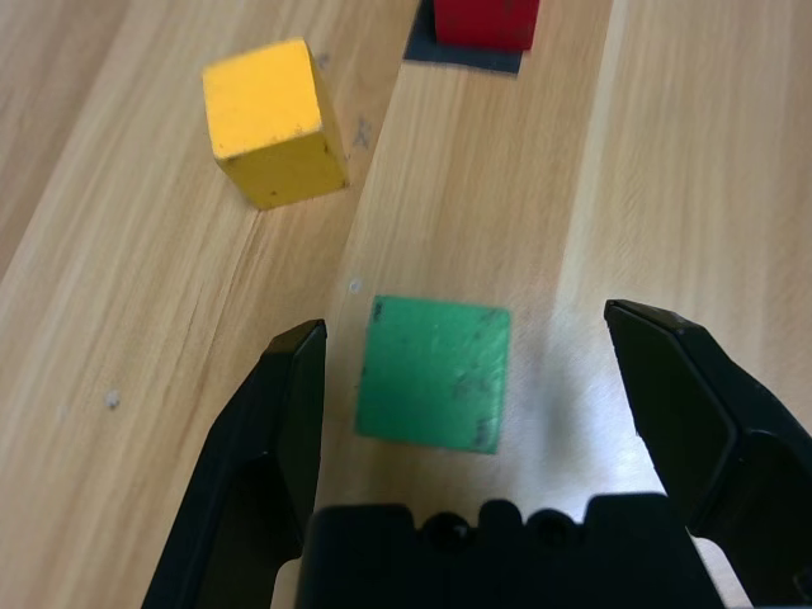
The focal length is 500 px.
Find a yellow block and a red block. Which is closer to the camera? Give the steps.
Yellow block: at (274, 133), depth ≈ 16.2 cm
Red block: at (491, 24), depth ≈ 19.7 cm
Compare the depths: 16.2 < 19.7
Answer: yellow block
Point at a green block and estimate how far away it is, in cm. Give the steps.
Location: (435, 358)
Endpoints: (365, 365), (506, 382)
Apparent span = √((506 - 365)² + (382 - 365)²) = 142 px
Real span ≈ 4.8 cm
Depth = focal length × real span / apparent span = 500 × 4.8 / 142 = 16.9 cm
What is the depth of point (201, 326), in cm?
18.6
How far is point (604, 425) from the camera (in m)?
0.163
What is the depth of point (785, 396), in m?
0.158
